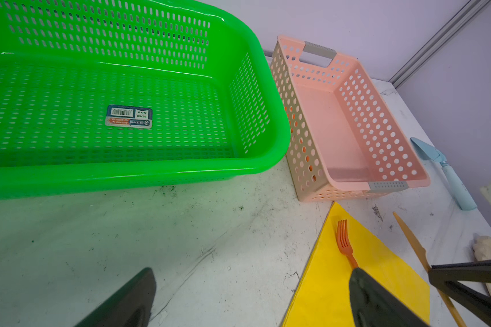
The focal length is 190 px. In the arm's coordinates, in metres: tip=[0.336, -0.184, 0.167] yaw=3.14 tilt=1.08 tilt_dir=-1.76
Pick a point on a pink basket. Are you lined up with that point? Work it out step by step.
Pink basket: at (351, 157)
Where the gripper would land if it went straight down: (209, 295)
Offset right in the picture ≈ 0.261 m
Offset up in the picture ≈ 0.225 m
Picture right, in the arm's axes = (cos(yaw), sin(yaw)) = (cos(3.14), sin(3.14)) = (-1.000, 0.002)
Picture up, in the arm's axes = (-sin(yaw), cos(yaw)) = (-0.002, -1.000)
Move = offset right × picture right + offset up × picture up = 0.261 × (-1.000, 0.002) + 0.225 × (-0.002, -1.000) = (-0.261, -0.224) m
New position = tip + move = (0.336, -0.184) + (-0.261, -0.224) = (0.075, -0.408) m
Distance to move = √((-0.261)² + (-0.224)²) = 0.344 m
Lined up (within 0.02 m)? 0.344 ≥ 0.02, so no
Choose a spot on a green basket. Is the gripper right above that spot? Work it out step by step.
Green basket: at (80, 56)
Where the gripper would land if it went straight down: (209, 295)
Offset right in the picture ≈ -0.217 m
Offset up in the picture ≈ 0.271 m
Picture right, in the arm's axes = (cos(yaw), sin(yaw)) = (cos(3.14), sin(3.14)) = (-1.000, 0.002)
Picture up, in the arm's axes = (-sin(yaw), cos(yaw)) = (-0.002, -1.000)
Move = offset right × picture right + offset up × picture up = -0.217 × (-1.000, 0.002) + 0.271 × (-0.002, -1.000) = (0.216, -0.271) m
New position = tip + move = (0.336, -0.184) + (0.216, -0.271) = (0.552, -0.455) m
Distance to move = √(0.216² + (-0.271)²) = 0.347 m
Lined up (within 0.02 m)? 0.347 ≥ 0.02, so no
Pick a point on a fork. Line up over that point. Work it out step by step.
Fork: at (342, 238)
Where the gripper would land if it went straight down: (209, 295)
Offset right in the picture ≈ 0.192 m
Offset up in the picture ≈ 0.069 m
Picture right, in the arm's axes = (cos(yaw), sin(yaw)) = (cos(3.14), sin(3.14)) = (-1.000, 0.002)
Picture up, in the arm's axes = (-sin(yaw), cos(yaw)) = (-0.002, -1.000)
Move = offset right × picture right + offset up × picture up = 0.192 × (-1.000, 0.002) + 0.069 × (-0.002, -1.000) = (-0.192, -0.069) m
New position = tip + move = (0.336, -0.184) + (-0.192, -0.069) = (0.144, -0.253) m
Distance to move = √((-0.192)² + (-0.069)²) = 0.204 m
Already lined up (within 0.02 m)? 0.204 ≥ 0.02, so no
